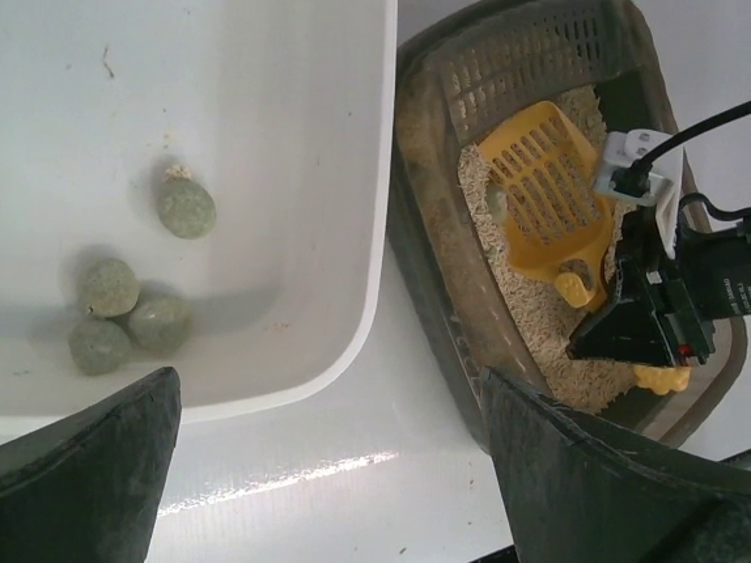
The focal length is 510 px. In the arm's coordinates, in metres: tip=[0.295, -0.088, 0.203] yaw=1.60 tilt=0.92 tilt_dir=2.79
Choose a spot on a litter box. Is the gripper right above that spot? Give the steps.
Litter box: pixel (499, 58)
Going straight down, the gripper lands at: (200, 334)
Error right in the image ~ 0.176 m
Error up in the image ~ 0.175 m
Image right, in the arm's axes = (cos(yaw), sin(yaw)) = (cos(1.60), sin(1.60)) = (-0.029, 1.000)
Image up, in the arm's axes = (-sin(yaw), cos(yaw)) = (-1.000, -0.029)
Move = error right * image right + error up * image up = 0.176 * (-0.029, 1.000) + 0.175 * (-1.000, -0.029) = (-0.180, 0.171) m
New position = tip + move = (0.295, -0.088) + (-0.180, 0.171) = (0.115, 0.083) m
Length of the move = sqrt((-0.180)**2 + 0.171**2) = 0.248 m
Lined up (within 0.02 m)? 0.248 >= 0.02, so no
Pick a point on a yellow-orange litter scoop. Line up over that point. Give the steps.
Yellow-orange litter scoop: pixel (560, 225)
Going straight down, the gripper lands at: (200, 334)
Error right in the image ~ 0.262 m
Error up in the image ~ 0.075 m
Image right, in the arm's axes = (cos(yaw), sin(yaw)) = (cos(1.60), sin(1.60)) = (-0.029, 1.000)
Image up, in the arm's axes = (-sin(yaw), cos(yaw)) = (-1.000, -0.029)
Move = error right * image right + error up * image up = 0.262 * (-0.029, 1.000) + 0.075 * (-1.000, -0.029) = (-0.083, 0.260) m
New position = tip + move = (0.295, -0.088) + (-0.083, 0.260) = (0.212, 0.172) m
Length of the move = sqrt((-0.083)**2 + 0.260**2) = 0.273 m
Lined up before the move (within 0.02 m)? 0.273 >= 0.02, so no
